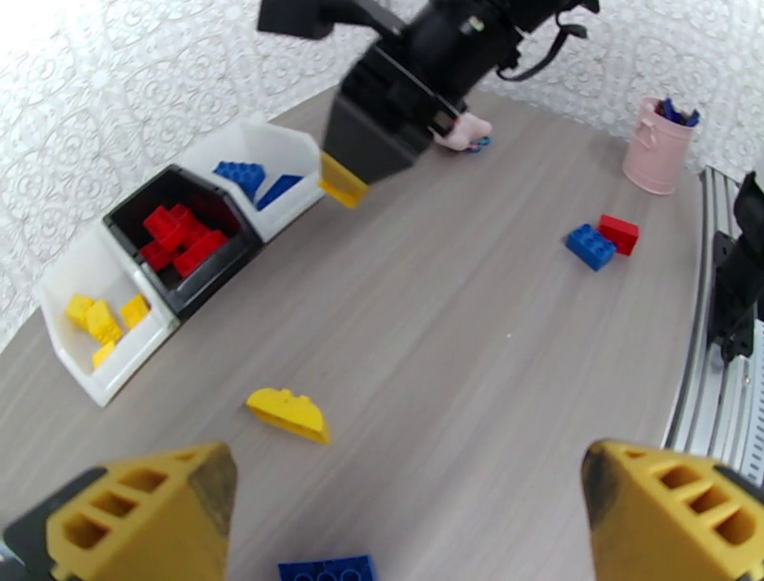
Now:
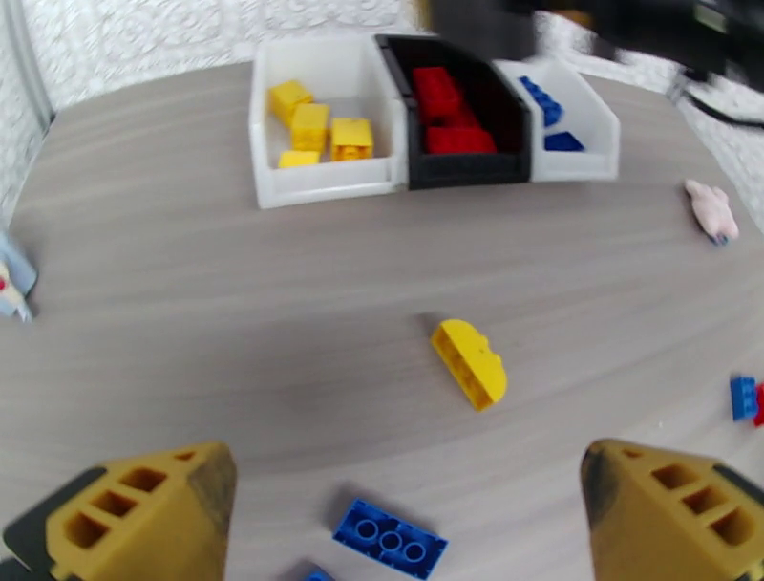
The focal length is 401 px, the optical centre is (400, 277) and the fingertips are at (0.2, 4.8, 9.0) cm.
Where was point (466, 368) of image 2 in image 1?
[287, 421]
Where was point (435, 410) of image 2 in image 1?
[295, 466]
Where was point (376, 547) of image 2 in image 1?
out of view
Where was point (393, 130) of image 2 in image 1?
[142, 287]
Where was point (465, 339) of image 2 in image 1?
[270, 401]
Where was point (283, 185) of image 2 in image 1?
[103, 381]
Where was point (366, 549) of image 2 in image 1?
out of view
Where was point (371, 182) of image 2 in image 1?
[152, 335]
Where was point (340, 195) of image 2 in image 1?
[140, 360]
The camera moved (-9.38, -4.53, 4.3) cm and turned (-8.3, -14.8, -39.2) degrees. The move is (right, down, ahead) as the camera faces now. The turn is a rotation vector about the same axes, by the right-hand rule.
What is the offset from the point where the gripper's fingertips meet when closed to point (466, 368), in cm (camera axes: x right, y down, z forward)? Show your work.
In image 1: (287, 421)
Lens distortion: too large to triangulate
Depth by eye: about 26.9 cm
Right of the camera: about 4.6 cm
Down from the camera: about 6.2 cm
Offset = (right, down, depth) - fingertips = (4.6, 6.2, 26.9) - (0.2, 4.8, 9.0) = (4.4, 1.4, 17.9) cm
Would the fingertips close on that exact spot? no
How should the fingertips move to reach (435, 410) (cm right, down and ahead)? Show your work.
In image 1: (295, 466)
Lens distortion: too large to triangulate
Depth by eye: about 26.2 cm
Right of the camera: about 2.4 cm
Down from the camera: about 9.0 cm
Offset = (right, down, depth) - fingertips = (2.4, 9.0, 26.2) - (0.2, 4.8, 9.0) = (2.2, 4.2, 17.2) cm
Would the fingertips close on that exact spot? no
